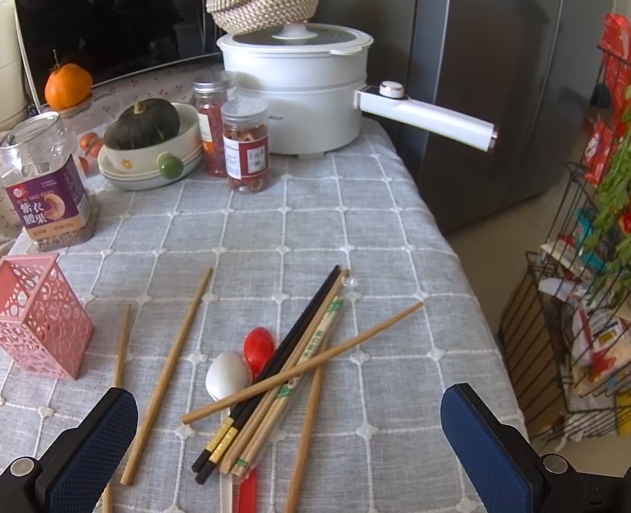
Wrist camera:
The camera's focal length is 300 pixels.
Of the surface at (414, 376) and the surface at (460, 98), the lower depth value goes to the surface at (414, 376).
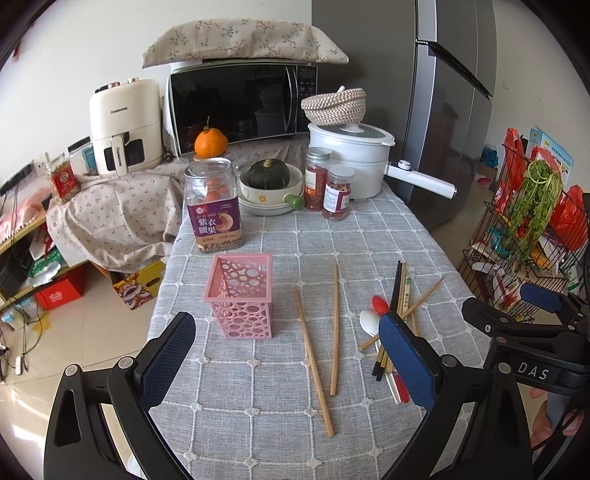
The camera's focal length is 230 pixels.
Of the surface at (185, 103) and the surface at (466, 350), the lower depth value goes to the surface at (466, 350).
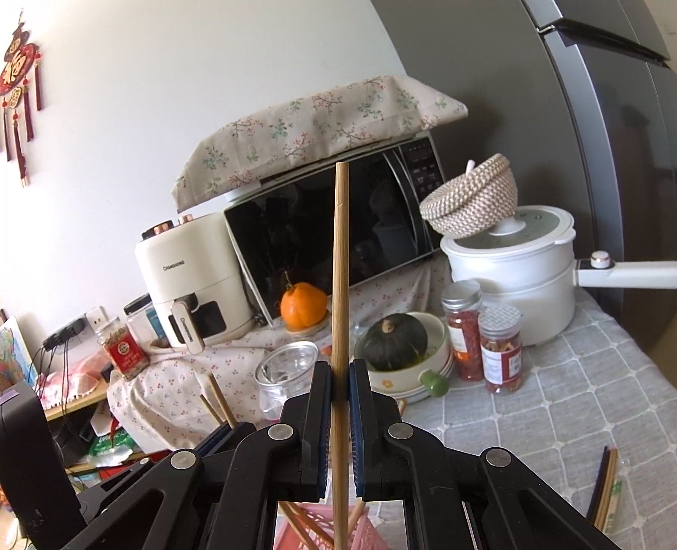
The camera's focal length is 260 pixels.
Of the surface at (517, 280) and the surface at (421, 248), the lower depth value goes to the surface at (517, 280).
